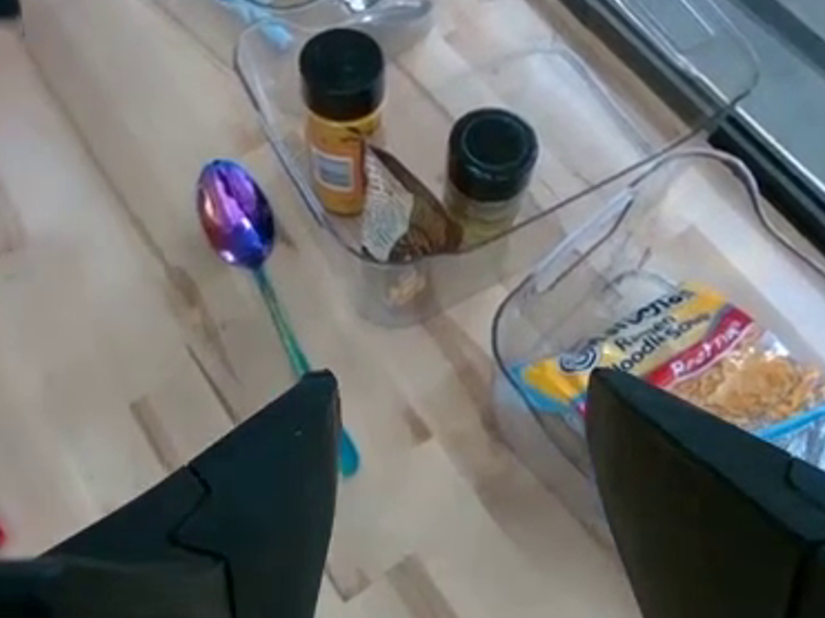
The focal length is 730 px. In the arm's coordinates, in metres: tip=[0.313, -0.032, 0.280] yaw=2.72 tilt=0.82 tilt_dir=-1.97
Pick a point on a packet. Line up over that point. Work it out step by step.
Packet: pixel (692, 345)
Where the gripper would land: (448, 575)
Gap right in the picture: about 0.122 m
Gap up in the picture: about 0.101 m
Picture right, in the arm's axes = (cos(yaw), sin(yaw)) = (cos(2.72), sin(2.72)) = (-0.912, 0.409)
Picture up, in the arm's axes = (-sin(yaw), cos(yaw)) = (-0.409, -0.912)
Move = gap right * picture right + gap up * picture up = 0.122 * (-0.912, 0.409) + 0.101 * (-0.409, -0.912) = (-0.153, -0.042) m
New position = tip + move = (0.313, -0.032) + (-0.153, -0.042) = (0.160, -0.074) m
Distance to move = sqrt((-0.153)^2 + (-0.042)^2) = 0.159 m
Lined up to begin with (within 0.02 m)? 0.159 >= 0.02, so no
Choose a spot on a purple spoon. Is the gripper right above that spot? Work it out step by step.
Purple spoon: pixel (232, 210)
Where the gripper would land: (448, 575)
Gap right in the picture: about -0.123 m
Gap up in the picture: about 0.199 m
Picture right, in the arm's axes = (cos(yaw), sin(yaw)) = (cos(2.72), sin(2.72)) = (-0.912, 0.409)
Picture up, in the arm's axes = (-sin(yaw), cos(yaw)) = (-0.409, -0.912)
Move = gap right * picture right + gap up * picture up = -0.123 * (-0.912, 0.409) + 0.199 * (-0.409, -0.912) = (0.031, -0.232) m
New position = tip + move = (0.313, -0.032) + (0.031, -0.232) = (0.344, -0.264) m
Distance to move = sqrt(0.031^2 + (-0.232)^2) = 0.234 m
Lined up (within 0.02 m)? 0.234 >= 0.02, so no
